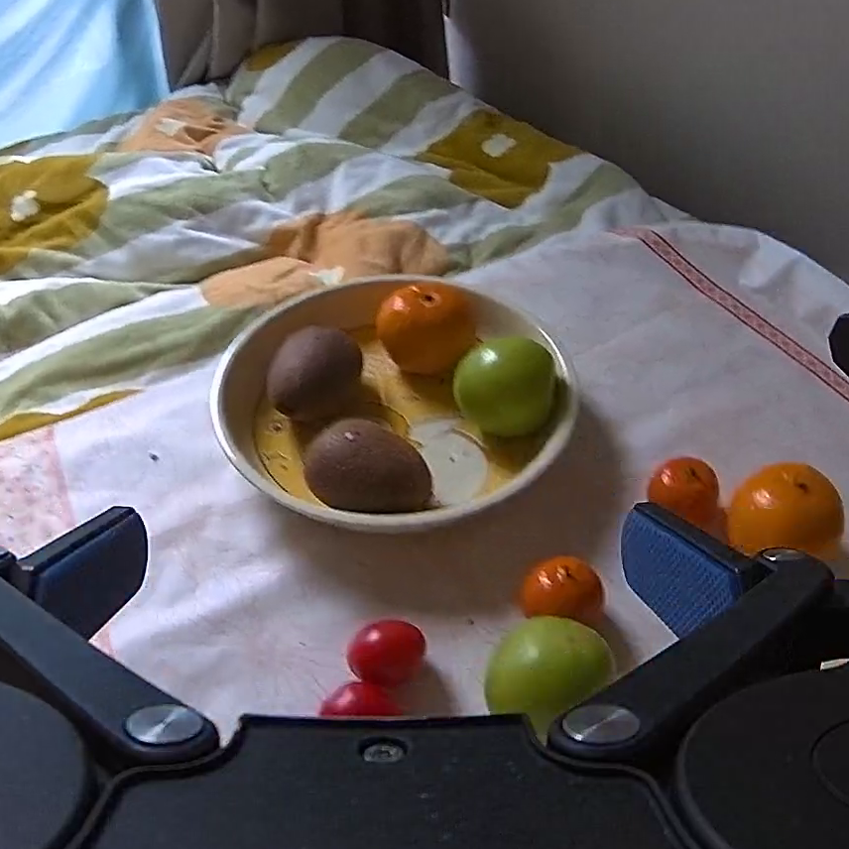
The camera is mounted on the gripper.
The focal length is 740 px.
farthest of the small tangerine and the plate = plate
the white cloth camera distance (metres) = 0.454
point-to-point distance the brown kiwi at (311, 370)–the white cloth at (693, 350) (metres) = 0.248
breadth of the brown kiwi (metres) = 0.047
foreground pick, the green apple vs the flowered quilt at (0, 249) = green apple
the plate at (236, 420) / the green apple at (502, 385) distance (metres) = 0.143
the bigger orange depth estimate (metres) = 0.298
